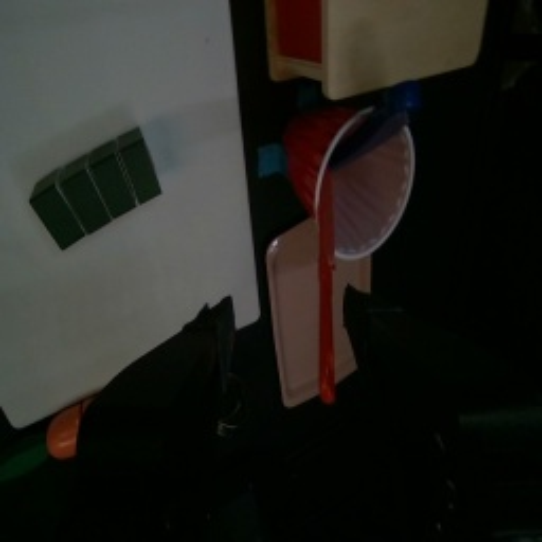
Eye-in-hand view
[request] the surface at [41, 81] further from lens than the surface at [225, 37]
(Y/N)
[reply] N.
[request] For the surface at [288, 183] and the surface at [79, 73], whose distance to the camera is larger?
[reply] The surface at [288, 183].
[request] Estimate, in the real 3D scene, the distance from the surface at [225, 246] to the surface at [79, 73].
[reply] 6.9 inches.
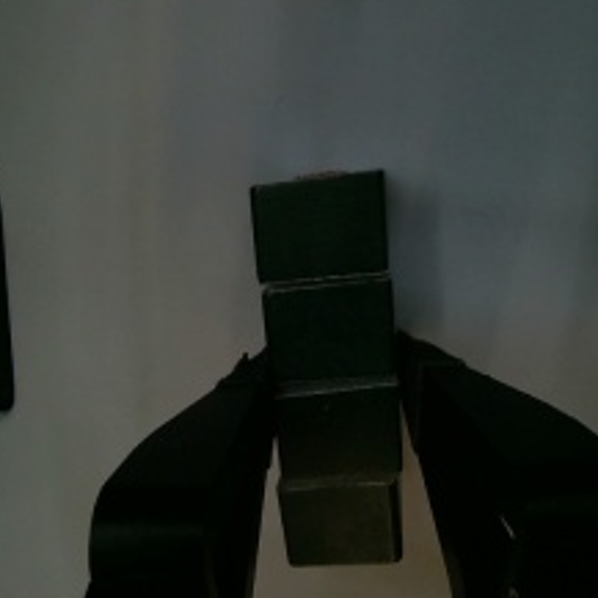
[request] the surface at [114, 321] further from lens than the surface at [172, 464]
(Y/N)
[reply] Y.
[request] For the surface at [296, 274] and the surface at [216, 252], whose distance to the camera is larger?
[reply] The surface at [216, 252].
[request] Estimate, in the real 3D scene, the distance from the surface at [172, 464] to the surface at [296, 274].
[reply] 2.3 inches.
